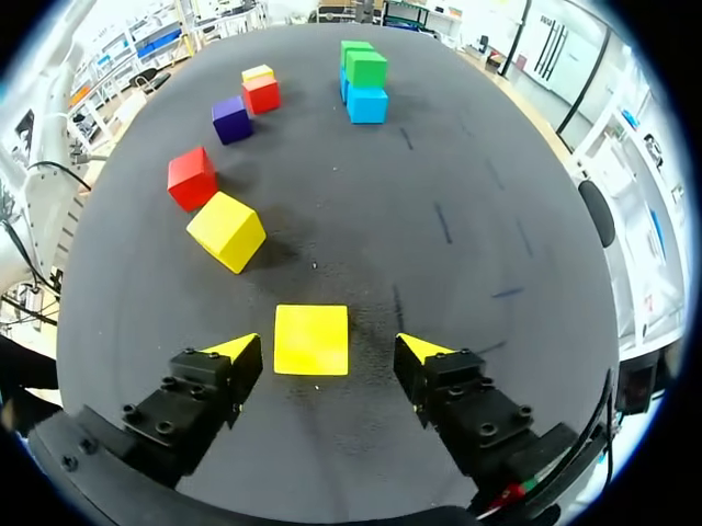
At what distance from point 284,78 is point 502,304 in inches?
13.11

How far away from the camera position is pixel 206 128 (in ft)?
0.612

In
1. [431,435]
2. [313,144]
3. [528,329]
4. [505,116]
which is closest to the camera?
[431,435]

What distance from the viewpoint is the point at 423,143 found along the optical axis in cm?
18.1

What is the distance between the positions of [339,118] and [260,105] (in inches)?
3.18

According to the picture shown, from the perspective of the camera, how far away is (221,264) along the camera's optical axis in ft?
0.432

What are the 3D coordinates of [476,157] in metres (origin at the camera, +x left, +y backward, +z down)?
(-0.136, -0.180, -0.095)

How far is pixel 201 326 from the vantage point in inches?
4.59

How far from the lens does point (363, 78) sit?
157 mm

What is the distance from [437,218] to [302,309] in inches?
4.33

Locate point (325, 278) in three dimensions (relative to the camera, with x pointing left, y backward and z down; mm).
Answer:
(6, -131, 13)

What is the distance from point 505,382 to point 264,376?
0.151 m

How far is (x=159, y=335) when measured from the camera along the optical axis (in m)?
0.111

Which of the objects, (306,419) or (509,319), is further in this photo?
(509,319)

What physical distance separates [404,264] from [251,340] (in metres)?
0.095

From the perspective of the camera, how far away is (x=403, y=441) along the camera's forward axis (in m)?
0.094

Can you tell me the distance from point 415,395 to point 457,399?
2.4cm

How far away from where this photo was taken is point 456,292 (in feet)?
0.424

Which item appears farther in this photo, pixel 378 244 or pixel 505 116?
pixel 505 116

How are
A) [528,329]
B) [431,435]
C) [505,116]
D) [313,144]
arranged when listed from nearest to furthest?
[431,435] → [528,329] → [313,144] → [505,116]

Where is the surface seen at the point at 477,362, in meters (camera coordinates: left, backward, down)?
(-0.048, -0.062, 0.036)

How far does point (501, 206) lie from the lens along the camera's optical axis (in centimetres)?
15.8

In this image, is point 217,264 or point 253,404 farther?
point 217,264
